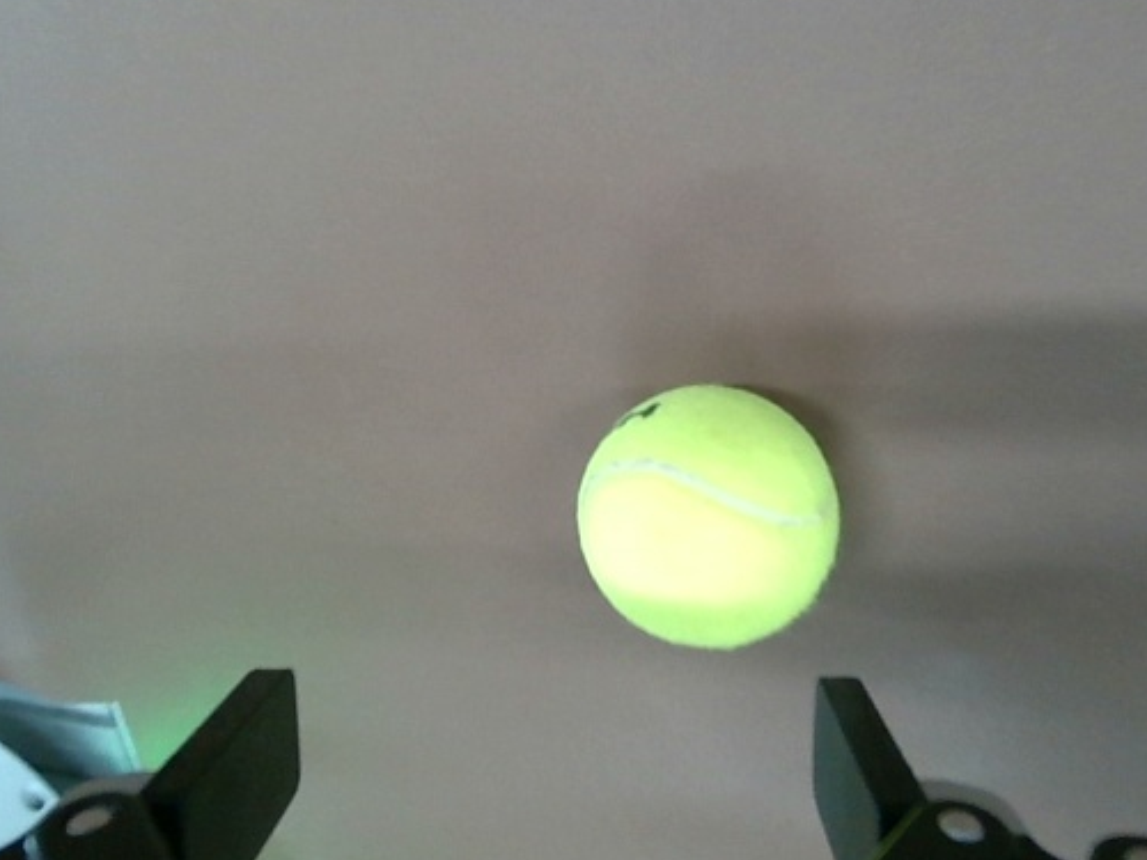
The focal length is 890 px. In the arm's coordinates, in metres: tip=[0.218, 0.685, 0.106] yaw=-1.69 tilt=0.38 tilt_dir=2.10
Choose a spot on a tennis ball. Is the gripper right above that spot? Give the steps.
Tennis ball: pixel (707, 514)
Where the gripper would land: (620, 590)
Offset right in the picture ≈ 0.019 m
Offset up in the picture ≈ 0.020 m
Picture right, in the arm's axes = (cos(yaw), sin(yaw)) = (cos(-1.69), sin(-1.69)) = (-0.119, -0.993)
Picture up, in the arm's axes = (-sin(yaw), cos(yaw)) = (0.993, -0.119)
Move = offset right × picture right + offset up × picture up = 0.019 × (-0.119, -0.993) + 0.020 × (0.993, -0.119) = (0.018, -0.021) m
Goal = tip + move = (0.218, 0.685) + (0.018, -0.021) = (0.236, 0.664) m
Length of the move = √(0.018² + (-0.021)²) = 0.028 m
Lined up (within 0.02 m)? 0.028 ≥ 0.02, so no
